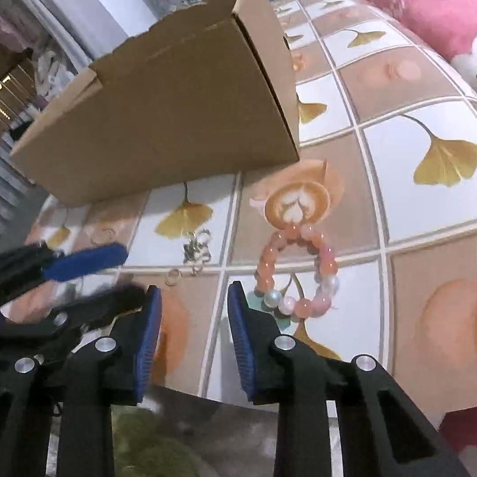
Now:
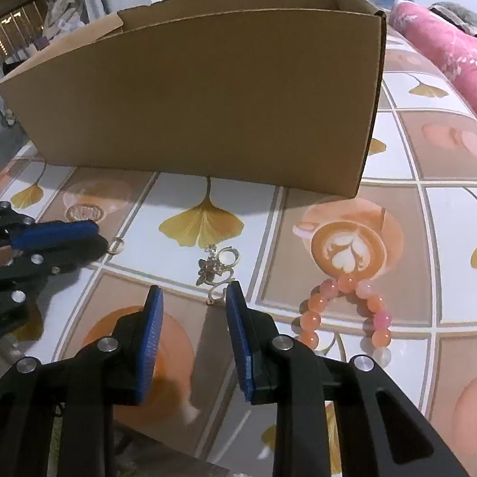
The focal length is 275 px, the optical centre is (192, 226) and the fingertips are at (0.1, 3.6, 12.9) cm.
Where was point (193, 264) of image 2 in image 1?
[180, 250]
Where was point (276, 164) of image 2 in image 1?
[228, 155]
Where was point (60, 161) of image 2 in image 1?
[77, 203]
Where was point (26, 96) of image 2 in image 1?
[37, 160]
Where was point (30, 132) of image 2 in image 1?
[48, 187]
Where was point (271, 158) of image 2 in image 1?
[219, 152]
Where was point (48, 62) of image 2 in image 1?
[46, 129]
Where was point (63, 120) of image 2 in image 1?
[68, 171]
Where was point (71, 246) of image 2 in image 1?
[92, 261]
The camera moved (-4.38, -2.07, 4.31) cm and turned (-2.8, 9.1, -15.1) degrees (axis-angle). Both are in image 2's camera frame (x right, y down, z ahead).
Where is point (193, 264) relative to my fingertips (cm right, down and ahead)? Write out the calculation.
Same point in image 1: (180, 250)
Lens distortion: small
With the camera's turn undone = (180, 250) rotated by (2.8, -9.1, 15.1) degrees = (132, 227)
Disparity in x = 132 - 193 = -61 px
Pixels from centre = 132 - 192 = -60 px
Depth = (focal length · move right - pixels from centre · move ahead) / disparity = (275 · (-4.38) - (-60) · 4.31) / (-61) = (-1204.5 - (-258.6)) / (-61) = -945.9 / (-61) = 15.5 cm
Right of the camera = (x - centre x) · depth / focal length = (193 - 192) · 15.5 / 275 = 0.1 cm
Down from the camera = (y - centre y) · depth / focal length = (264 - 226) · 15.5 / 275 = 2.1 cm
Offset = (right, down, depth) - fingertips = (0.1, 2.1, 15.5) - (0.1, 3.6, 12.9) = (0.0, -1.5, 2.6) cm
Would closing now pinch that exact spot? no
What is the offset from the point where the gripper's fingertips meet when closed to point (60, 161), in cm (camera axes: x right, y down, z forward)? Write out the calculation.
Same point in image 1: (77, 203)
Lens distortion: too large to triangulate
Depth ≈ 25.6 cm
Right of the camera ≈ -13.7 cm
Down from the camera ≈ -6.7 cm
Offset = (right, down, depth) - fingertips = (-13.7, -6.7, 25.6) - (0.1, 3.6, 12.9) = (-13.8, -10.3, 12.7) cm
Would closing now pinch that exact spot? no
